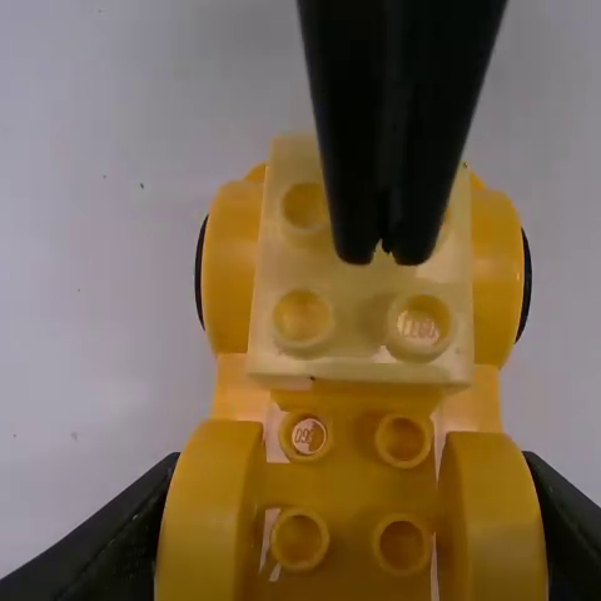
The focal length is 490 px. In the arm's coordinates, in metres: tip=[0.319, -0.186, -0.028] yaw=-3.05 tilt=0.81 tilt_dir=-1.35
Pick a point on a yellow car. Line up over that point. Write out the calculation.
Yellow car: pixel (349, 490)
Spot straight below the gripper: (349, 482)
Error right in the image ≈ 0.004 m
Error up in the image ≈ -0.001 m
Image right, in the arm's axes = (cos(yaw), sin(yaw)) = (cos(-3.05), sin(-3.05)) = (-0.996, -0.091)
Image up, in the arm's axes = (-sin(yaw), cos(yaw)) = (0.091, -0.996)
Move = error right × image right + error up × image up = 0.004 × (-0.996, -0.091) + (-0.001) × (0.091, -0.996) = (-0.004, 0.001) m
Target = tip + move = (0.319, -0.186) + (-0.004, 0.001) = (0.315, -0.185) m
Distance to move = √((-0.004)² + 0.001²) = 0.004 m
Lined up already (within 0.02 m)? 0.004 < 0.02, so yes
